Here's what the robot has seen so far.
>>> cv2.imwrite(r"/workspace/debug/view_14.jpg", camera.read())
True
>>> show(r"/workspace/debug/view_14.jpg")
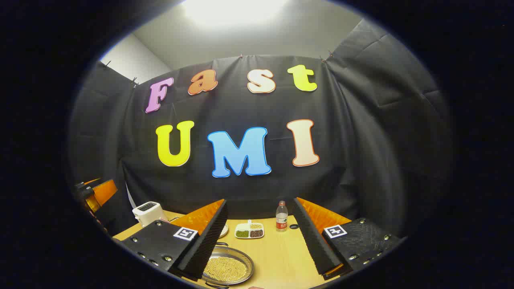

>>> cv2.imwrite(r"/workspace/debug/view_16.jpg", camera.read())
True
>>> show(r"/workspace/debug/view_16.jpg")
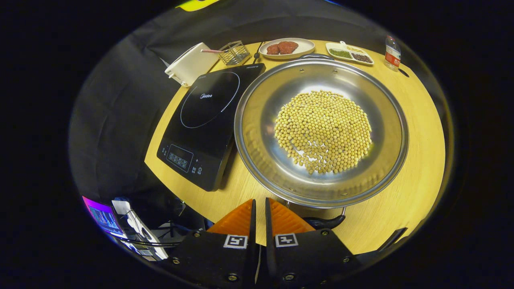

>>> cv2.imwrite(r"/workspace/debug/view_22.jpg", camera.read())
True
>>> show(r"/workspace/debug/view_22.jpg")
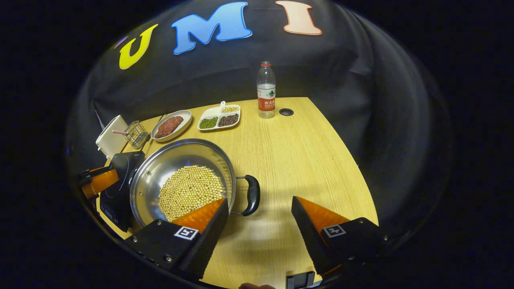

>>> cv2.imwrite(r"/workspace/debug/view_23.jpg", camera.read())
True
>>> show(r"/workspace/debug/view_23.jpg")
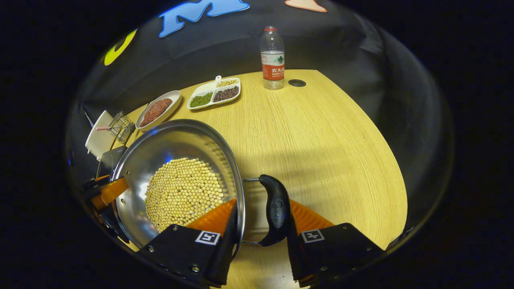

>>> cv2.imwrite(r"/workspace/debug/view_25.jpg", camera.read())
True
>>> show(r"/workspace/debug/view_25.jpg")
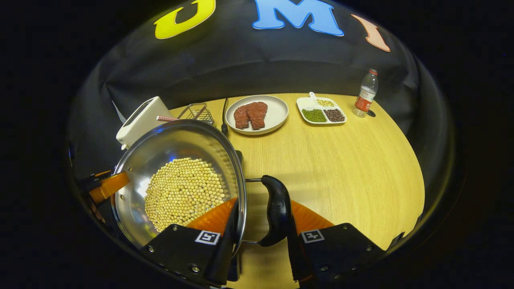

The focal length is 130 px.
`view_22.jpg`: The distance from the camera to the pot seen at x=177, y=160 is 28.7 cm.
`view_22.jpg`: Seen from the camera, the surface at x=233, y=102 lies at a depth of 57.0 cm.
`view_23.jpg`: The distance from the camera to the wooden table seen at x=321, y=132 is 21.2 cm.
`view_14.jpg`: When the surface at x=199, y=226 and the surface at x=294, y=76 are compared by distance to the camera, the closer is the surface at x=199, y=226.
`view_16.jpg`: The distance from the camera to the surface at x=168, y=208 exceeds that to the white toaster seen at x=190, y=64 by 40.8 cm.
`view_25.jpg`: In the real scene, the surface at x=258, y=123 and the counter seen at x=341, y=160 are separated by 26.4 cm, point to point.
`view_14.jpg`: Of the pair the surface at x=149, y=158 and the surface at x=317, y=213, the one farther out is the surface at x=149, y=158.
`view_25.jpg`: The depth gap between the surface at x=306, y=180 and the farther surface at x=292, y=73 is 16.9 cm.
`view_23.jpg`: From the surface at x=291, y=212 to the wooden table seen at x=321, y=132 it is 17.1 cm.
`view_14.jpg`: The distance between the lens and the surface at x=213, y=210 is 10.4 cm.
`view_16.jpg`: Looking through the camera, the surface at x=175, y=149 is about 27.1 cm away.
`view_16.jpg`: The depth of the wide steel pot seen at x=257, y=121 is 22.3 cm.
